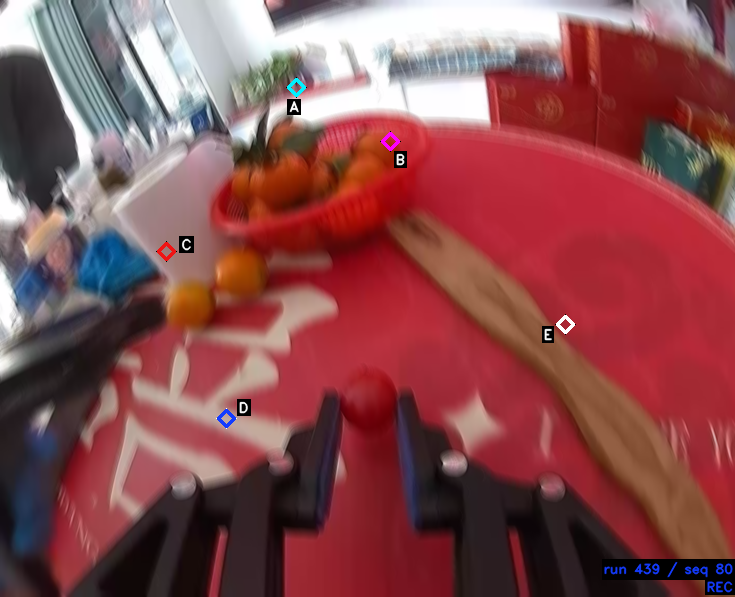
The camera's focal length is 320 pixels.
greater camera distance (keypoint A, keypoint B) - keypoint A
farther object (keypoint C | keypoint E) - keypoint C
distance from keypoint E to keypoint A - 1985 mm
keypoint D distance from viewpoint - 155 mm
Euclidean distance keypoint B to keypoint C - 195 mm
